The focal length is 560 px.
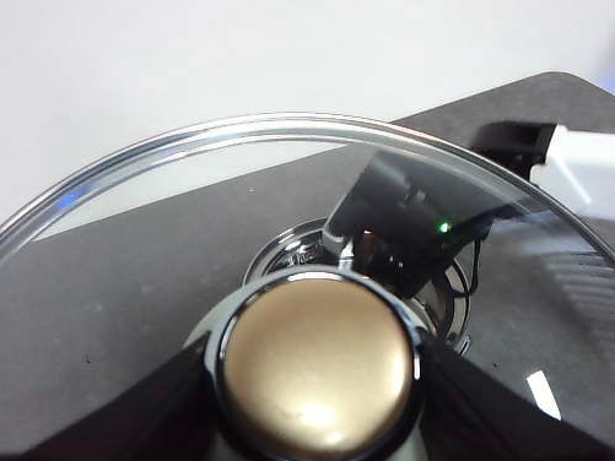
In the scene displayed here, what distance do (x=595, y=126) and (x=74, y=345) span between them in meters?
0.941

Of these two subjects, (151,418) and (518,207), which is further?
(518,207)

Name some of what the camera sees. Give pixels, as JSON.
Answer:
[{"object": "glass lid", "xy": [98, 248]}]

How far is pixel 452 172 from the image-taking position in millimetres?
227

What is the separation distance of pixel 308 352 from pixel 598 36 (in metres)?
1.321

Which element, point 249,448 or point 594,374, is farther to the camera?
point 594,374

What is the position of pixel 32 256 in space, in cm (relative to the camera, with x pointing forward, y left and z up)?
(83.7, 40.8, -3.9)

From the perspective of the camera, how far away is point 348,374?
3.91 inches

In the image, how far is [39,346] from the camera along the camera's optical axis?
2.335 ft

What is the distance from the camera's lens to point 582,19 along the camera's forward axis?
1133mm

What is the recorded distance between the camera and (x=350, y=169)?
3.157ft

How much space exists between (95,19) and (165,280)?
35.3 centimetres

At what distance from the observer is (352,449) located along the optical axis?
9.2 cm

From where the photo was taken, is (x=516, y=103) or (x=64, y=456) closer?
(x=64, y=456)

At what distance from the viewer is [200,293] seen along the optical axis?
0.766m

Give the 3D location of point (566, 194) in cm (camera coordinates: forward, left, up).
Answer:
(37.3, -17.3, 2.4)

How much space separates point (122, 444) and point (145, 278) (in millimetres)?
742

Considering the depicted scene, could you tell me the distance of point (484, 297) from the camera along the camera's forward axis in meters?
0.732
